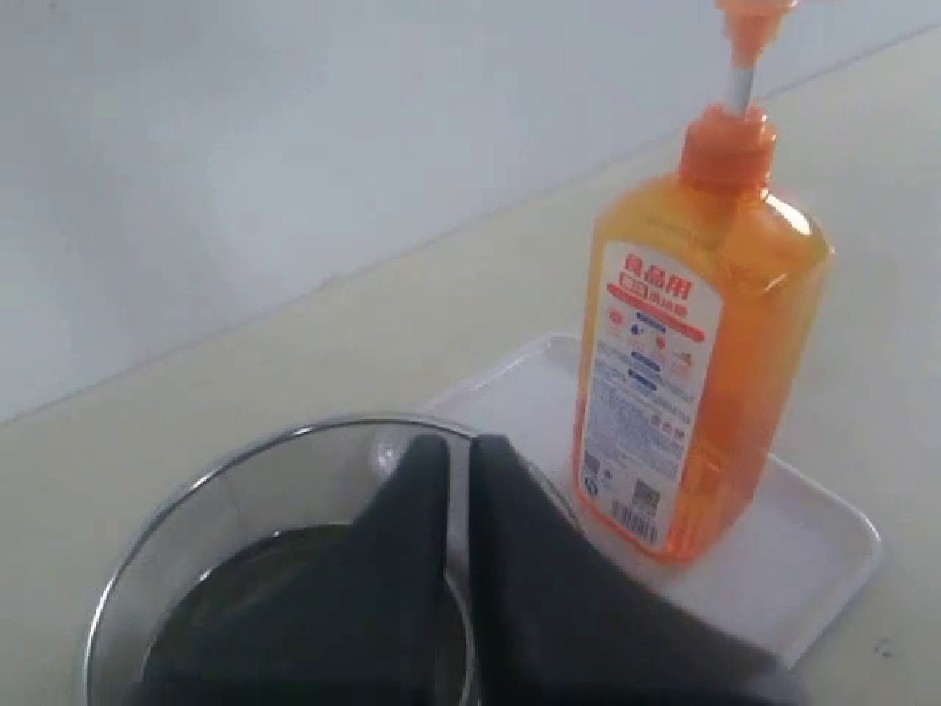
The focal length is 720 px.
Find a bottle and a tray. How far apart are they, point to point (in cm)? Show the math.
Bottle: at (707, 275), depth: about 28.7 cm
Tray: at (791, 562), depth: about 39.8 cm
Gap across the image: about 17.0 cm
Depth gap = 39.8 - 28.7 = 11.1 cm
Straight-line distance = sqrt(gap across the image^2 + depth gap^2) = sqrt(17.0^2 + 11.1^2) = 20.3 cm
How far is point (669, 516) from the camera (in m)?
0.377
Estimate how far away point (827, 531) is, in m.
0.411
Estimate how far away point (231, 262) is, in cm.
55.8
